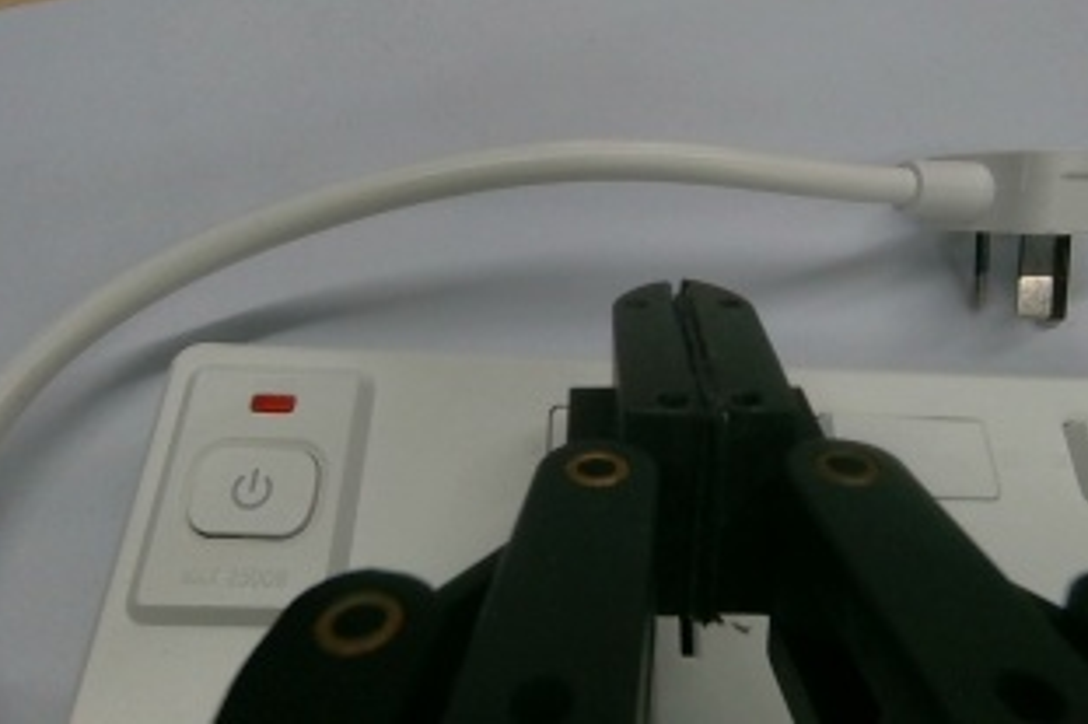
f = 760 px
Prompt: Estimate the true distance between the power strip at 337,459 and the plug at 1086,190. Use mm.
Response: It's about 143 millimetres.

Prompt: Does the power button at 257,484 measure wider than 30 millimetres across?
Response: Nope.

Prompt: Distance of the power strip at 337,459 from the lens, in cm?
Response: 11.5 centimetres, roughly.

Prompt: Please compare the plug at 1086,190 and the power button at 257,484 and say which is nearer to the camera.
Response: That would be the power button.

